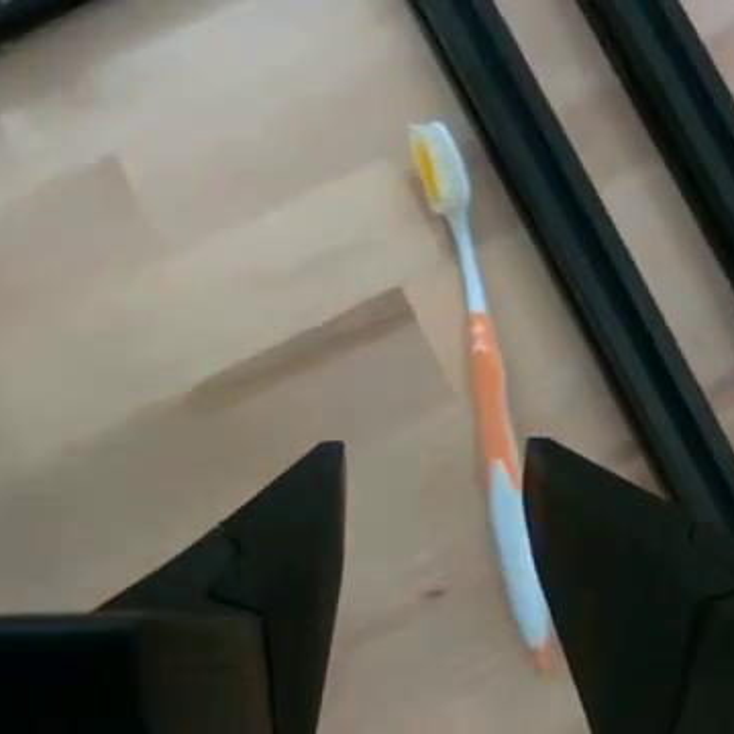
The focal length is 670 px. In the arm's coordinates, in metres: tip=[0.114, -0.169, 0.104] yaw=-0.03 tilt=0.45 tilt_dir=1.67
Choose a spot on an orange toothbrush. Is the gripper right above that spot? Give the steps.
Orange toothbrush: at (480, 388)
Where the gripper would land: (435, 444)
Error right in the image ~ 0.015 m
Error up in the image ~ 0.019 m
Image right, in the arm's axes = (cos(yaw), sin(yaw)) = (cos(-0.03), sin(-0.03)) = (1.000, -0.030)
Image up, in the arm's axes = (-sin(yaw), cos(yaw)) = (0.030, 1.000)
Move = error right * image right + error up * image up = 0.015 * (1.000, -0.030) + 0.019 * (0.030, 1.000) = (0.016, 0.019) m
New position = tip + move = (0.114, -0.169) + (0.016, 0.019) = (0.130, -0.150) m
Distance to move = sqrt(0.016**2 + 0.019**2) = 0.025 m
Lined up (within 0.02 m)? 0.025 >= 0.02, so no
